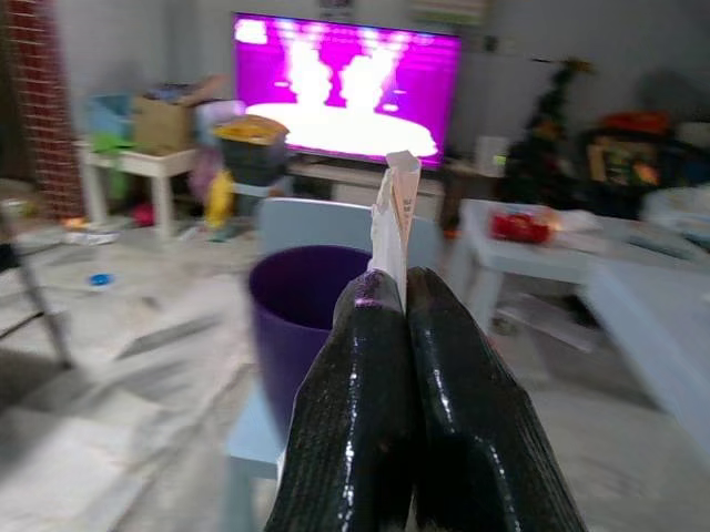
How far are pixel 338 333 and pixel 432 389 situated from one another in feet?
0.053

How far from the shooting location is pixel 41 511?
3.034ft

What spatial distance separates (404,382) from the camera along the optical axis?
2.47 inches

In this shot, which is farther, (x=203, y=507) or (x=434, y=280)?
(x=203, y=507)

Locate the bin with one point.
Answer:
(300, 310)

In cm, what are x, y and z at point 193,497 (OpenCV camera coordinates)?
(-35.0, 51.1, 97.4)

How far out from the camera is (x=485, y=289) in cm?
123.0

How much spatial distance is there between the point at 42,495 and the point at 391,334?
3.957 ft

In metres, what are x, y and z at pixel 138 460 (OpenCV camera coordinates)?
(-0.502, 0.463, 1.043)

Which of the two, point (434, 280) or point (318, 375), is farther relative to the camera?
point (434, 280)

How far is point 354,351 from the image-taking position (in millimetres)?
64

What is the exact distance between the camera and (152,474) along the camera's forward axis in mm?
1011

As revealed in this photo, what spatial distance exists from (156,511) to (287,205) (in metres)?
0.690

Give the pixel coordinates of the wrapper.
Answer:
(395, 204)

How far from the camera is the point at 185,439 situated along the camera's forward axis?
1.106m

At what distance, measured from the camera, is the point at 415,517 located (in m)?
0.066

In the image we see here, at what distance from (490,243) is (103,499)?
109.7 cm

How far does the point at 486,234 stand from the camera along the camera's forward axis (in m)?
1.314
